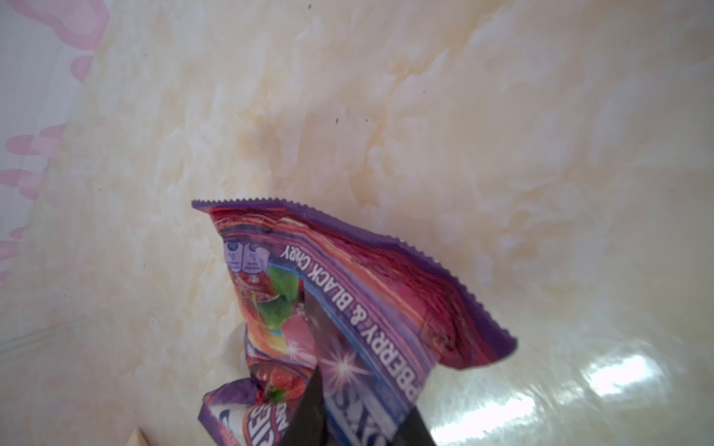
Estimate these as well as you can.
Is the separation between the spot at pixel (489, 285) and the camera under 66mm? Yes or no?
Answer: no
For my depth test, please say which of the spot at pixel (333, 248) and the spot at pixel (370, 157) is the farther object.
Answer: spot at pixel (370, 157)
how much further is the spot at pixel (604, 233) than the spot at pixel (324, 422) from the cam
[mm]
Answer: 25
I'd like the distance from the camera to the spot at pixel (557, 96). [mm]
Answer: 94
